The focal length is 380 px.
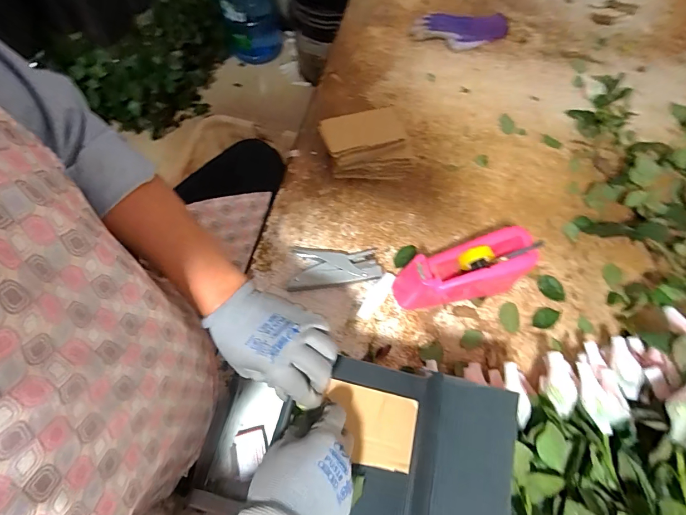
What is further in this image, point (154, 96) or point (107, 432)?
point (154, 96)

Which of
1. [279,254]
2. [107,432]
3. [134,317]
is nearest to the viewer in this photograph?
[107,432]

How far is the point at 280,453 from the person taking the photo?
328mm

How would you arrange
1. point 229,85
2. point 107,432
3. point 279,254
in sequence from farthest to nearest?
point 229,85 → point 279,254 → point 107,432

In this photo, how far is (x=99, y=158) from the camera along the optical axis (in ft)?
1.15

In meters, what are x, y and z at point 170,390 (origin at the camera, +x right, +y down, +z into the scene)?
(-0.145, 0.111, 0.315)

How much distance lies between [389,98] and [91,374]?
71.1cm

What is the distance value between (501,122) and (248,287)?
2.046ft

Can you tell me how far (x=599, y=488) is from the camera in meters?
0.42

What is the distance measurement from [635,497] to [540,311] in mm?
267

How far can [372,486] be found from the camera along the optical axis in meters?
0.40

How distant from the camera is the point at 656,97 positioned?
0.81 m

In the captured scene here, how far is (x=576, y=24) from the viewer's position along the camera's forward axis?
878mm

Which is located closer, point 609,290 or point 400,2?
point 609,290

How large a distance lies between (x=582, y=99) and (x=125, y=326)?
919 mm

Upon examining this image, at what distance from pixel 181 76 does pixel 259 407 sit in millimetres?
1462

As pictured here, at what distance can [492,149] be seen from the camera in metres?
0.74

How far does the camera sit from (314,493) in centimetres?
30.7

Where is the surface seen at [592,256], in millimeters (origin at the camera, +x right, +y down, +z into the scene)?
(440, -2, 660)

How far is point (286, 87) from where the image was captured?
1.81 meters

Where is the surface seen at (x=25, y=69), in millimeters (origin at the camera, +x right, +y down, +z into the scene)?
(-252, -148, 297)

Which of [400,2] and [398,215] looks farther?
[400,2]

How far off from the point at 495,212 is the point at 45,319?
666 mm
